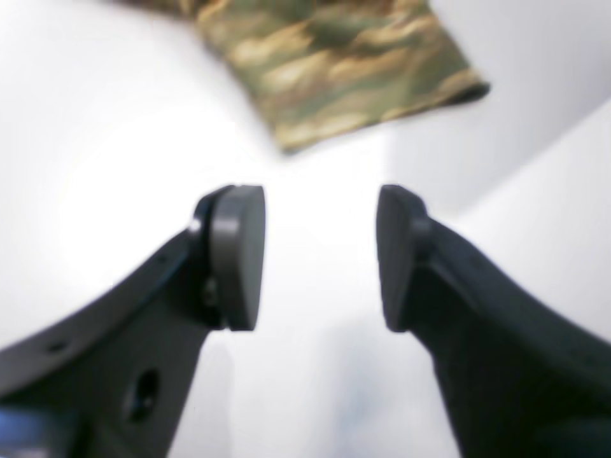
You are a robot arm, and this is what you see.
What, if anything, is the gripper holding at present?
The gripper is not holding anything.
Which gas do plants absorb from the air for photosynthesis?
Carbon dioxide.
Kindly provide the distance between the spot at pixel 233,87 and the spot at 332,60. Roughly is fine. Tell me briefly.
Best guess: 8 cm.
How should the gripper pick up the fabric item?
It should pinch a small fold of the fabric gently between its fingers and lift it slowly.
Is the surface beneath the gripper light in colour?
Yes, it is.
